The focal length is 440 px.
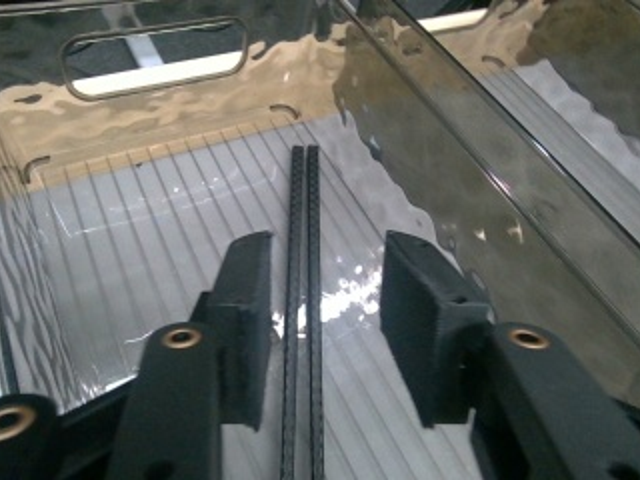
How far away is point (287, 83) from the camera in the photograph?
239mm

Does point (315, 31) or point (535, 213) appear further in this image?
point (315, 31)

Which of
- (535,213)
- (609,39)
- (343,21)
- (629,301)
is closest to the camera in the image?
(629,301)

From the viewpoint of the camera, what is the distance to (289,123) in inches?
9.79

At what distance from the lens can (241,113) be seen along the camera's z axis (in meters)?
0.239

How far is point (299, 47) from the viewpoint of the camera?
0.731ft

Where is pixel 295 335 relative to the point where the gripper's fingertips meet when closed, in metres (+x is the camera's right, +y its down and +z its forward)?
(-0.012, 0.033, 0.070)

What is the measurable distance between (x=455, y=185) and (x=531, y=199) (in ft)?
0.103

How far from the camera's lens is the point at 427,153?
0.179 meters

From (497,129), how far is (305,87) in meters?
0.110

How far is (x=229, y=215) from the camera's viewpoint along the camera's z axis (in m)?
0.208

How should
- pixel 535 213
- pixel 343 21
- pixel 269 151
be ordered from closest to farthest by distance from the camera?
pixel 535 213 < pixel 343 21 < pixel 269 151

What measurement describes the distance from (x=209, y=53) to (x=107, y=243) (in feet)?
0.338

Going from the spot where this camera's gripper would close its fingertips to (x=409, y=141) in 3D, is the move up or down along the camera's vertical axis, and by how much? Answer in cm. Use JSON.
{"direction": "up", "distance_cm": 4.9}

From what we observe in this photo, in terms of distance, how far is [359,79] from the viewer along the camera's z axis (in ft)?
0.685

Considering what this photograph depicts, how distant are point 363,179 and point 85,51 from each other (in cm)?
14.3

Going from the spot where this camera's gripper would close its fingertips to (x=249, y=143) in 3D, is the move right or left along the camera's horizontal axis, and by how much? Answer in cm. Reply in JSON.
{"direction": "left", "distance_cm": 4.0}

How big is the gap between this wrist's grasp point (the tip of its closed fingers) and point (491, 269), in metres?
0.084

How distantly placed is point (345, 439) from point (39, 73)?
192 mm

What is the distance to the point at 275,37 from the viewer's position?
214 millimetres

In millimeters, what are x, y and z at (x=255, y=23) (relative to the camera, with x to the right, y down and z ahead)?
(-31, -103, 203)

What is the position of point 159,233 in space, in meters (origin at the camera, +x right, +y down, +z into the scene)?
(-0.074, -0.003, 0.195)

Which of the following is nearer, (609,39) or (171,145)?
(171,145)

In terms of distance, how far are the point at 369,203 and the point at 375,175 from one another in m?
0.016

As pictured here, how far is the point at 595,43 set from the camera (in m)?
0.293

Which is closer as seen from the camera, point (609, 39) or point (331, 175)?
point (331, 175)

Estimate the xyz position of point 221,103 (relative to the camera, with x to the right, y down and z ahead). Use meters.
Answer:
(-0.053, -0.073, 0.228)
